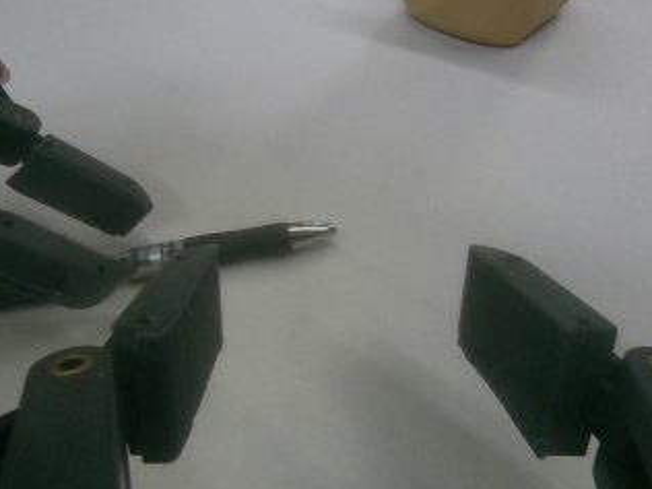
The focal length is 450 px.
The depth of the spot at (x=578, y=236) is 16cm.
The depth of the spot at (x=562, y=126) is 19cm.
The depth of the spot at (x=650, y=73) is 20cm.
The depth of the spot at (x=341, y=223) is 17cm.
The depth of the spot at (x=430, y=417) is 13cm.
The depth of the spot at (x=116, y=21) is 30cm.
